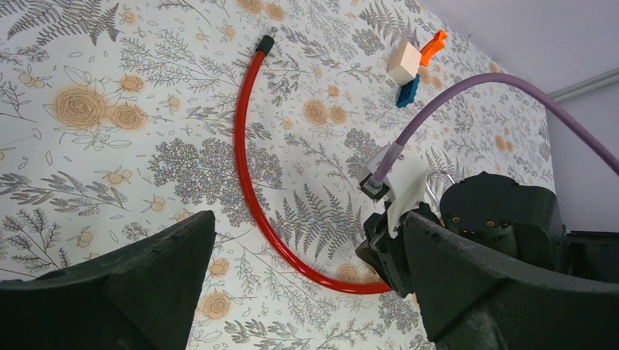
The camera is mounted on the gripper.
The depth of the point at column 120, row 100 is 33 cm.
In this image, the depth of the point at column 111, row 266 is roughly 8 cm.
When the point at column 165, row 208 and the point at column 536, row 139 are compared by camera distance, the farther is the point at column 536, row 139.
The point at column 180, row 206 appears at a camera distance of 34 cm.
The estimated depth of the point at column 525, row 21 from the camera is 69 cm.
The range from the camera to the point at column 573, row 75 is 82 cm.
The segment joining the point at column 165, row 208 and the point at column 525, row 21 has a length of 82 cm.
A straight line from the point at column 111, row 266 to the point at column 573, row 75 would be 109 cm long.
